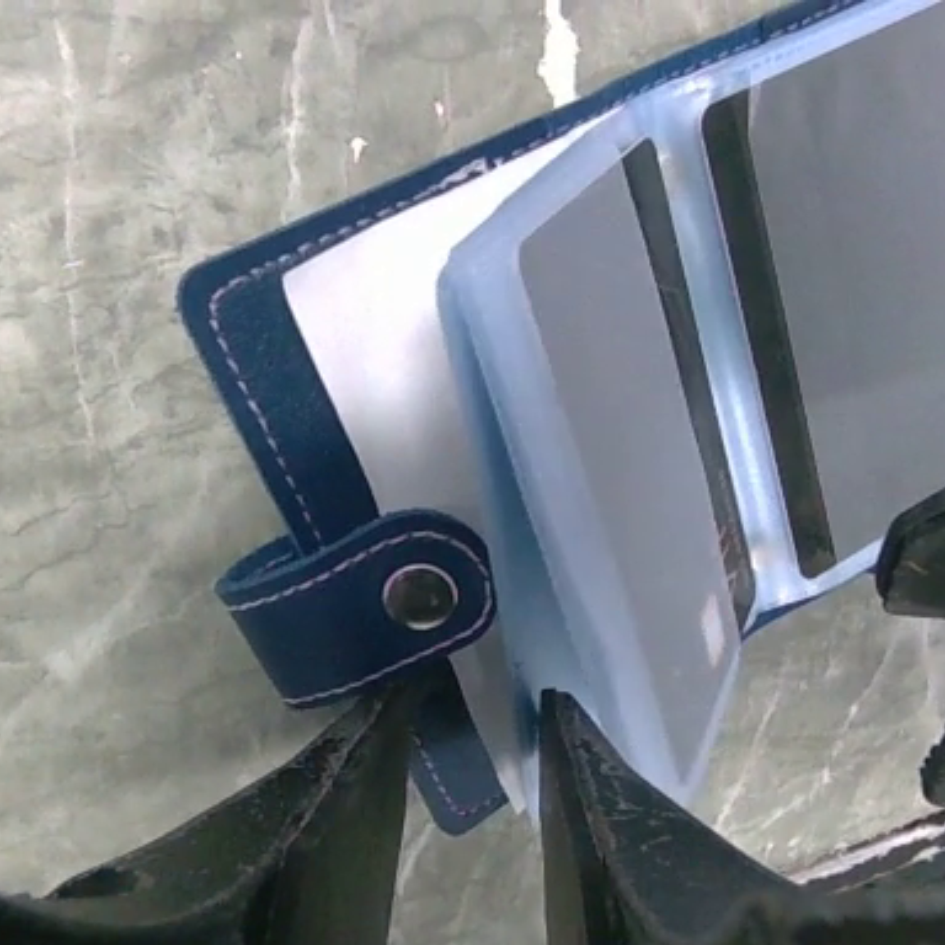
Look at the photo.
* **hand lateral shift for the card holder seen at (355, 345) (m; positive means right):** -0.022
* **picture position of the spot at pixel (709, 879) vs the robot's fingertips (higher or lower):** lower
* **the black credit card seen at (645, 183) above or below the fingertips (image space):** above
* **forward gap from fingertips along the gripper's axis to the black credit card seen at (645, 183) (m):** 0.053
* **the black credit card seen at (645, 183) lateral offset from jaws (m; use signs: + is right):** 0.018
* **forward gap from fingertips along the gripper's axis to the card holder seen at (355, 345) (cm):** 2.4
